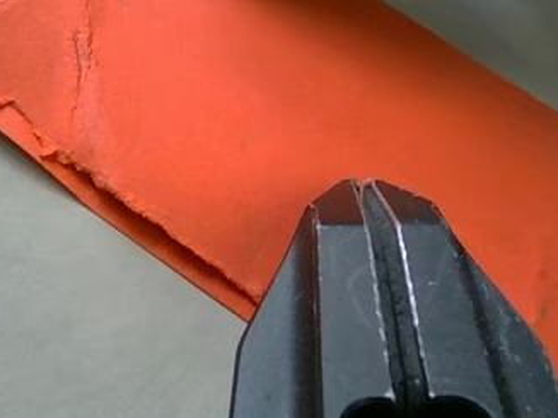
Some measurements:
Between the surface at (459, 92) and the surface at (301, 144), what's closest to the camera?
the surface at (301, 144)
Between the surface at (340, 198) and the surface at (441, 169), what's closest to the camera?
the surface at (340, 198)
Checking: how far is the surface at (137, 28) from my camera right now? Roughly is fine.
11 cm
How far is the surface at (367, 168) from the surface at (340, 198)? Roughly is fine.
3 cm
